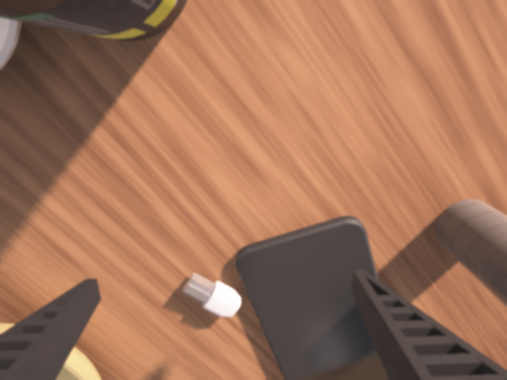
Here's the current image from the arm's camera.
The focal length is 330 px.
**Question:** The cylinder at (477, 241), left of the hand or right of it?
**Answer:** Looks like right.

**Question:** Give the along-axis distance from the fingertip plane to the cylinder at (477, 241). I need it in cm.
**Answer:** 3.4 cm from the fingertips.

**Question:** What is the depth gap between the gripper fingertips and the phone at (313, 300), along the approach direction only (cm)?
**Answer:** Still 6.0 cm.

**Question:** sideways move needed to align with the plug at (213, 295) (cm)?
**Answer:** Estimate: 1.2 cm left.

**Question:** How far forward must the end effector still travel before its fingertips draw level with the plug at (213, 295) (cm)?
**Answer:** Around 5.6 cm to go.

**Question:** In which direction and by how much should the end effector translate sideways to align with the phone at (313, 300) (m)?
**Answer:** Should be 0.047 m right.

